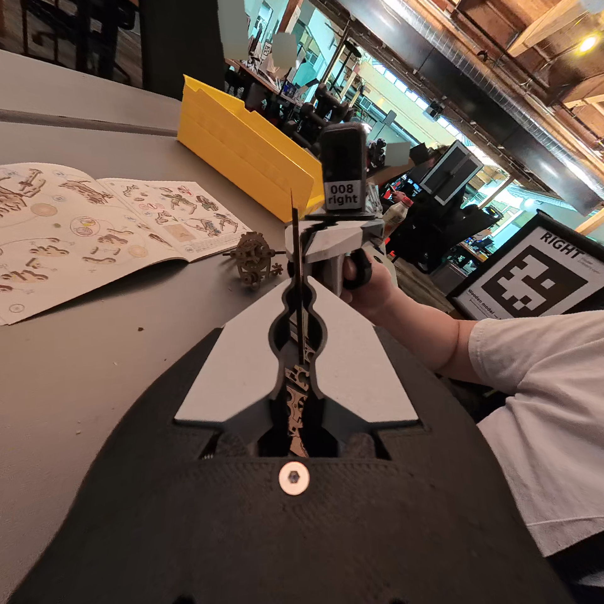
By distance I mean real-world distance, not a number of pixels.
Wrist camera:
Q: Say how far point (534, 114) is from point (496, 361).
A: 641.8cm
Q: Say how far point (279, 391) is from point (18, 184).
A: 28.9cm
Q: Say how far point (50, 379) is from point (9, 348).
A: 2.9cm
Q: Depth reading at point (496, 361)?
A: 34.7cm
Q: For this image, determine the depth of point (50, 379).
A: 14.6cm
Q: Depth estimate for point (18, 184), please.
A: 20.7cm
